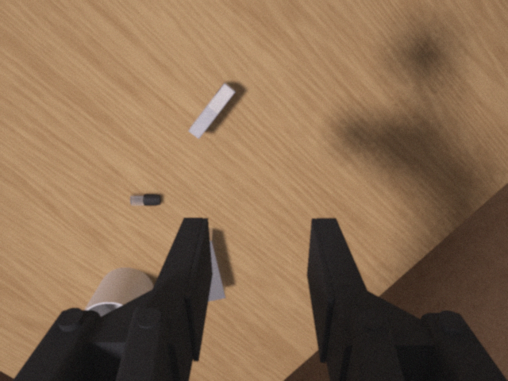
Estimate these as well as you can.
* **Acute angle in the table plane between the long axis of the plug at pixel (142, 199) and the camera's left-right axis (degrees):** 1°
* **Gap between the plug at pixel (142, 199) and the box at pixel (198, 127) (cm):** 9 centimetres
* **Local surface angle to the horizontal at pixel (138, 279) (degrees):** 89°
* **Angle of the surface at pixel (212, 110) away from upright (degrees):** 90°
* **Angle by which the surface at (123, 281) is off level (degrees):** 89°
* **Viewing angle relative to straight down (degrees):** 19°
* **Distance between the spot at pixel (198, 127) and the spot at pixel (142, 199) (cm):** 12 centimetres
